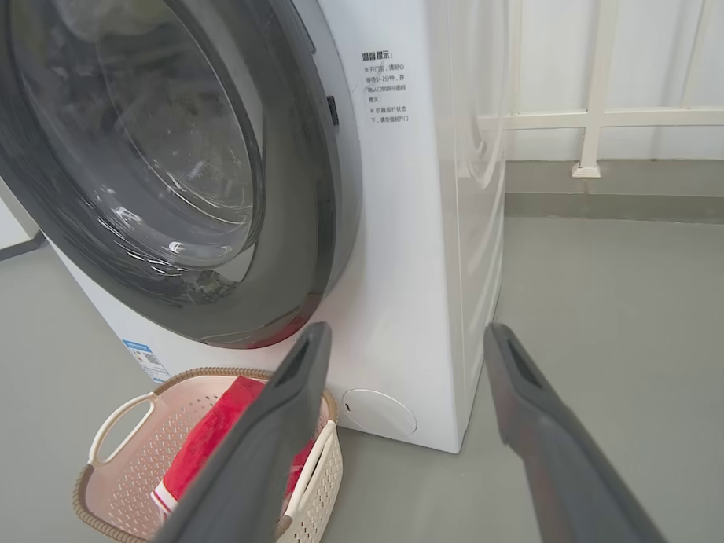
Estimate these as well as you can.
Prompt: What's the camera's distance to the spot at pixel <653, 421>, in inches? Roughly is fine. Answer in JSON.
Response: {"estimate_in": 19}

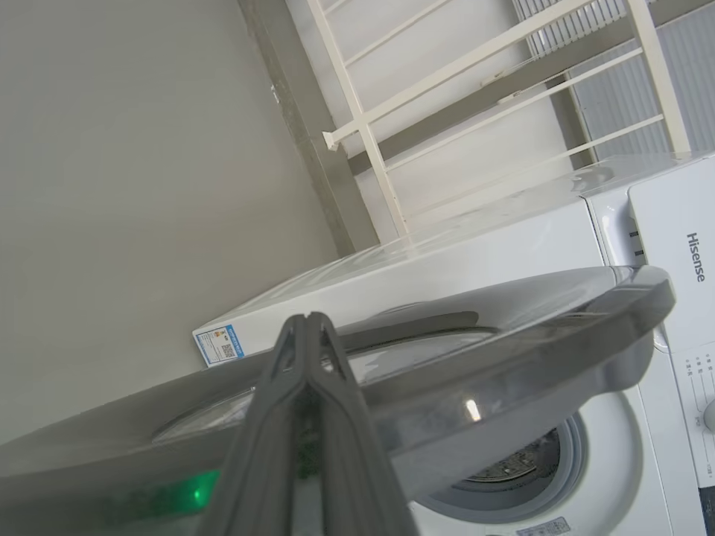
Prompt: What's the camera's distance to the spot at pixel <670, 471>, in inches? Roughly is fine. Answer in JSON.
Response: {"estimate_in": 17}

